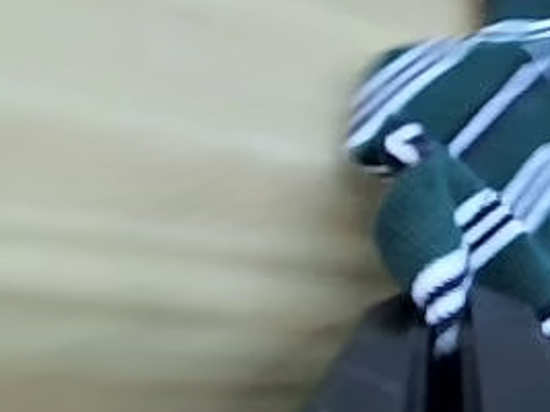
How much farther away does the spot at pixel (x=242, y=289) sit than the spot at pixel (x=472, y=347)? 46 mm, approximately.
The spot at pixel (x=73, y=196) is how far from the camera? Roughly 117 mm.
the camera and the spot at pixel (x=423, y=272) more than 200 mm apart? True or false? false
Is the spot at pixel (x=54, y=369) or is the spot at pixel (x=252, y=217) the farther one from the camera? The spot at pixel (x=252, y=217), by depth.
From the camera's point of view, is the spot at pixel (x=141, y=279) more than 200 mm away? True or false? false
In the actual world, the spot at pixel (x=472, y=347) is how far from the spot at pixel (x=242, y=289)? 54 mm
